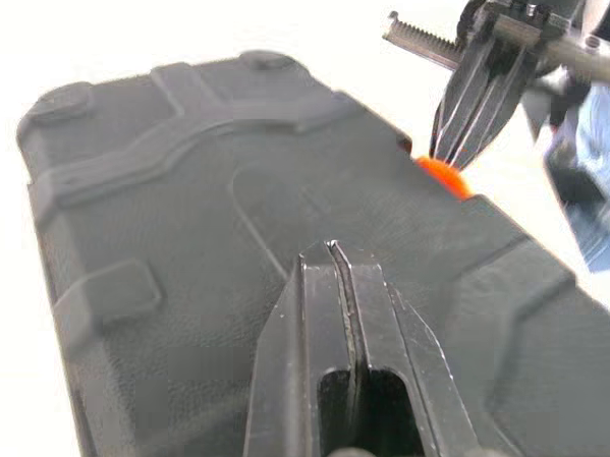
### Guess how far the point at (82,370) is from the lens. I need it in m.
0.104 m

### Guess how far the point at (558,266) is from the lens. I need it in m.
0.131 m

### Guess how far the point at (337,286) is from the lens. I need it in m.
0.073 m

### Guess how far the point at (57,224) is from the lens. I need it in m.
0.133 m

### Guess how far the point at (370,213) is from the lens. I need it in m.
0.135 m

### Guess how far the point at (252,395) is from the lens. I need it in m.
0.055 m

